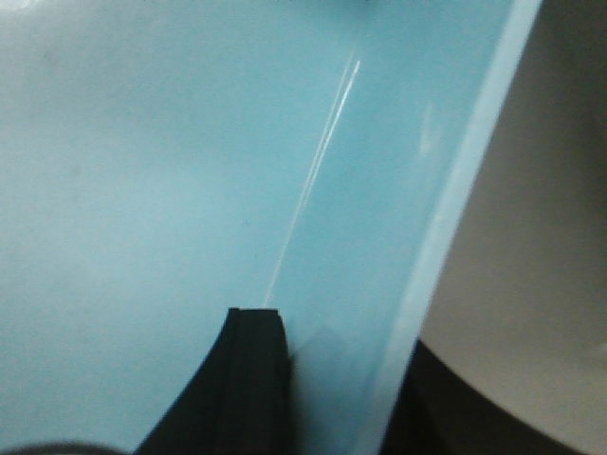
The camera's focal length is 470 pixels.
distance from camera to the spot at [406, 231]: 8.6 cm
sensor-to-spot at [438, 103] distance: 9.2 cm
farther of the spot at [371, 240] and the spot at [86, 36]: The spot at [86, 36]
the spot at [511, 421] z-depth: 6.9 cm
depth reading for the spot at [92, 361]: 13.5 cm
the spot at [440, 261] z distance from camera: 7.8 cm
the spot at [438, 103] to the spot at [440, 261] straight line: 3.3 cm
